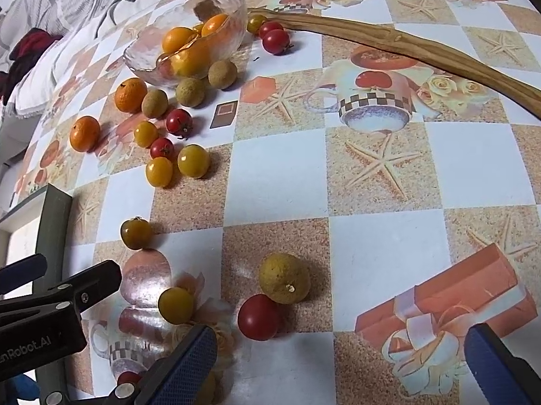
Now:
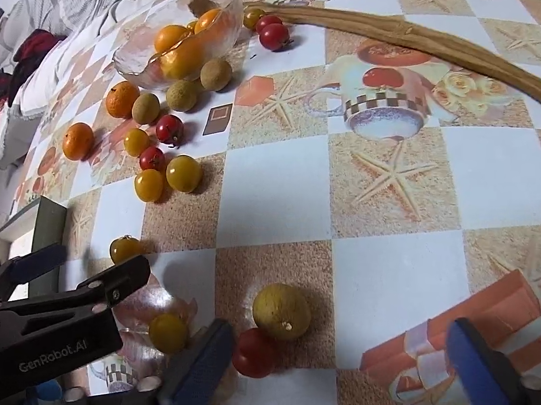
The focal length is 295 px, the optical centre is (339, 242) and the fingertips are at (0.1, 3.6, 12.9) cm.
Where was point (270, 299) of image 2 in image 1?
[276, 264]
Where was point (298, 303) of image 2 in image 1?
[301, 269]
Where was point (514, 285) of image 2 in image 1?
[491, 257]
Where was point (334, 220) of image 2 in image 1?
[330, 201]
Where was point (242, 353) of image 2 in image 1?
[249, 315]
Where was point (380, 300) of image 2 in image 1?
[372, 269]
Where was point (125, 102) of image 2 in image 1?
[133, 97]
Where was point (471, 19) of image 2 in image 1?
[456, 27]
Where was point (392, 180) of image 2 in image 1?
[381, 167]
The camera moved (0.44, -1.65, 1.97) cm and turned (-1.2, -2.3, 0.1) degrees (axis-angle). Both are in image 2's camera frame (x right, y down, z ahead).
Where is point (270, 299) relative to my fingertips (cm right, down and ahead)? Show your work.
In image 1: (276, 264)
Lens distortion: small
Without the rotation = (276, 264) rotated by (1.2, 2.3, -0.1) degrees = (288, 258)
Disparity in y = 258 - 299 = -41 px
Pixels from centre = 258 - 242 = 16 px
Depth = (focal length * move down - pixels from centre * move ahead) / disparity = (295 * (-1.65) - 16 * 1.97) / (-41) = (-486.75 - 31.52) / (-41) = -518.27 / (-41) = 12.6 cm
Right of the camera = (x - centre x) * depth / focal length = (270 - 339) * 12.6 / 295 = -2.9 cm
Down from the camera = (y - centre y) * depth / focal length = (299 - 242) * 12.6 / 295 = 2.4 cm
Offset = (right, down, depth) - fingertips = (-2.9, 2.4, 12.6) - (0.1, 3.6, 12.9) = (-3.0, -1.2, -0.3) cm
Is that point where the fingertips would close? maybe
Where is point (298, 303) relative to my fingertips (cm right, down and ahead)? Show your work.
In image 1: (301, 269)
Lens distortion: small
Without the rotation = (301, 269) rotated by (1.2, 2.3, -0.1) degrees = (313, 263)
Disparity in y = 263 - 303 = -40 px
Pixels from centre = 263 - 242 = 21 px
Depth = (focal length * move down - pixels from centre * move ahead) / disparity = (295 * (-1.65) - 21 * 1.97) / (-40) = (-486.75 - 41.37) / (-40) = -528.12 / (-40) = 13.2 cm
Right of the camera = (x - centre x) * depth / focal length = (298 - 339) * 13.2 / 295 = -1.8 cm
Down from the camera = (y - centre y) * depth / focal length = (303 - 242) * 13.2 / 295 = 2.7 cm
Offset = (right, down, depth) - fingertips = (-1.8, 2.7, 13.2) - (0.1, 3.6, 12.9) = (-1.9, -0.9, 0.3) cm
Is that point where the fingertips would close? yes
